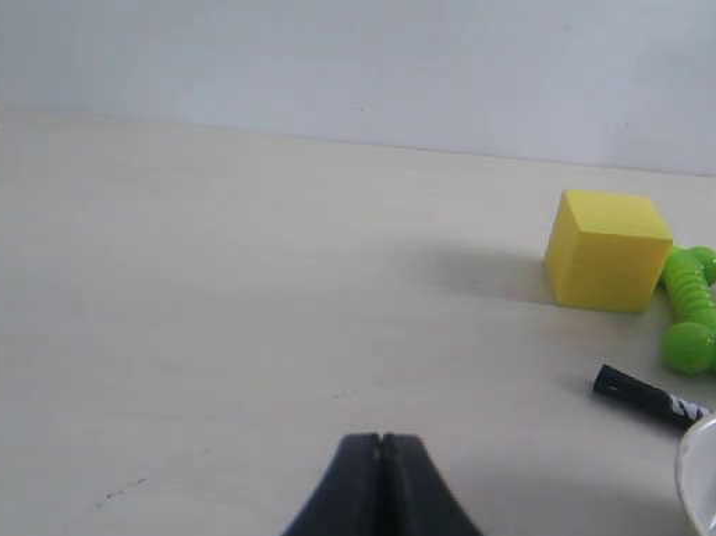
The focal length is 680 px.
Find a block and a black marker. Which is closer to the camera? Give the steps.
Block: pixel (610, 242), depth ≈ 43.5 cm
Black marker: pixel (613, 383), depth ≈ 38.5 cm
Comparison: 38.5 < 43.5
Closer: black marker
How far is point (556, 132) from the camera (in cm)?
66.5
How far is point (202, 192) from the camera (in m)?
0.56
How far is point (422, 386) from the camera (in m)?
0.39
